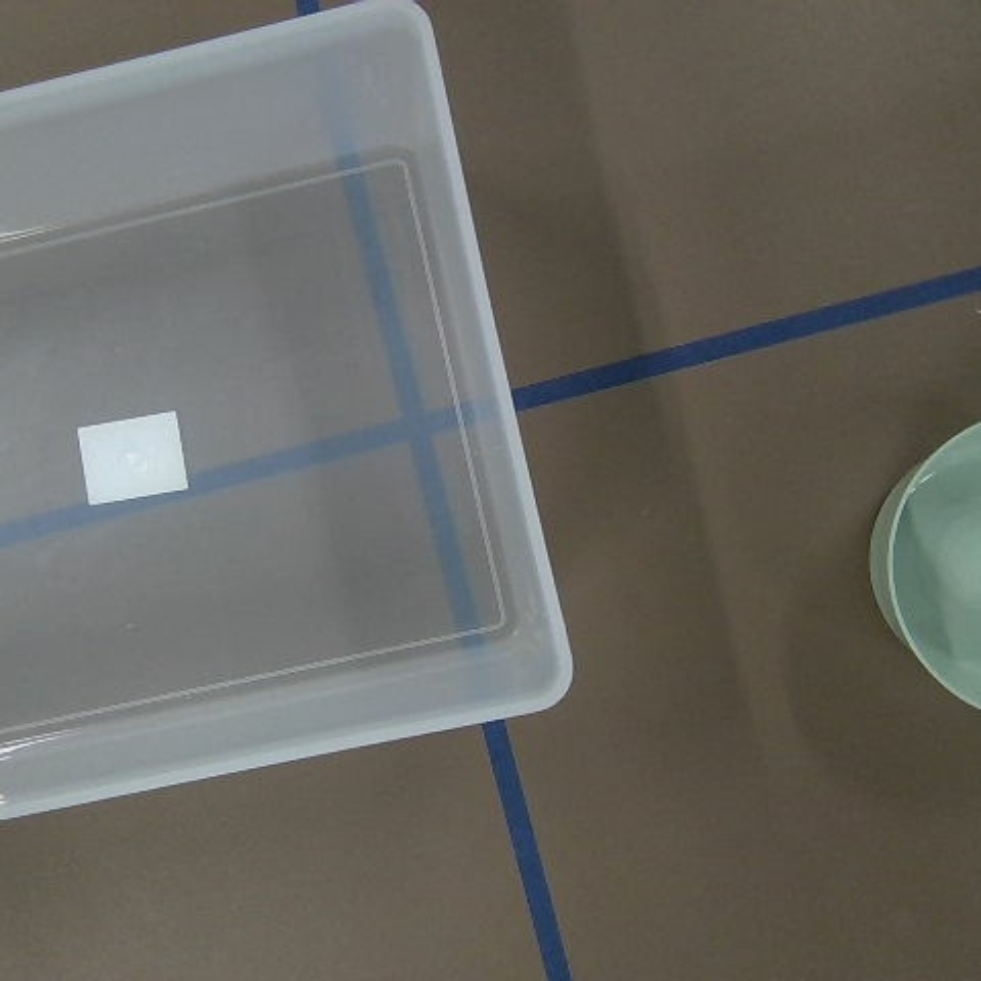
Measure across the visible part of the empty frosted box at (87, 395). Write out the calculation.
Real size: about 24.0 cm
Opposite edges: (25, 91), (167, 784)
Size in the image = sqrt((167 - 25)^2 + (784 - 91)^2) = 707 px
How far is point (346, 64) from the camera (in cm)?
34.4
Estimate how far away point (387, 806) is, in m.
0.411
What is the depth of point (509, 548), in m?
0.386
